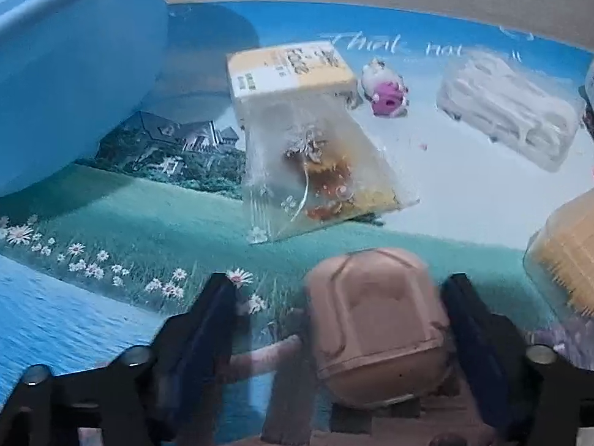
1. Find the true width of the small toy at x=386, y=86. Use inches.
About 0.9 in
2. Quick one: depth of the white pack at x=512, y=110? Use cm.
About 18.3 cm
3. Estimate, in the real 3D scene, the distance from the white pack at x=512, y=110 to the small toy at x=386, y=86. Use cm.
About 6.9 cm
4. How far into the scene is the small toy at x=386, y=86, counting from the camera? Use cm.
About 19.0 cm
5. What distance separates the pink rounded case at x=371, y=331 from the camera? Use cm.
About 9.3 cm
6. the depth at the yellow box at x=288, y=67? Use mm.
About 186 mm
